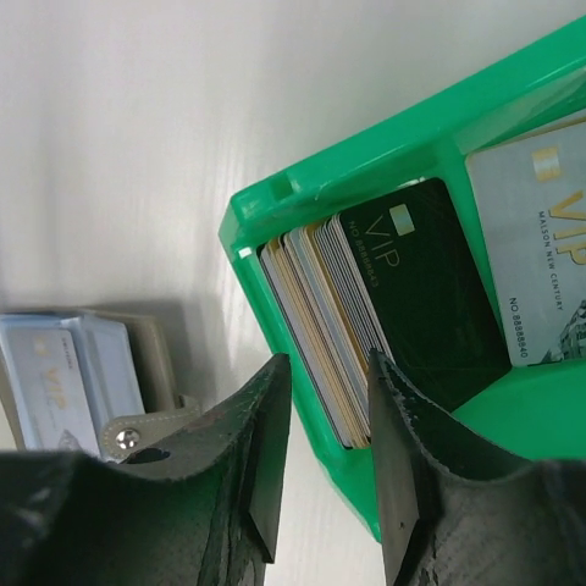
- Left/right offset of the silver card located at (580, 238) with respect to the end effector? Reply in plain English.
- 9.1 centimeters right, more or less.
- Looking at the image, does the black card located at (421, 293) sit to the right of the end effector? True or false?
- True.
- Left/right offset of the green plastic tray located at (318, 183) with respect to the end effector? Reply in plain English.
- Around 0.3 centimeters left.
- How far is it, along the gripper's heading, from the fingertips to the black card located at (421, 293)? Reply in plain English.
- 3.8 centimeters more.
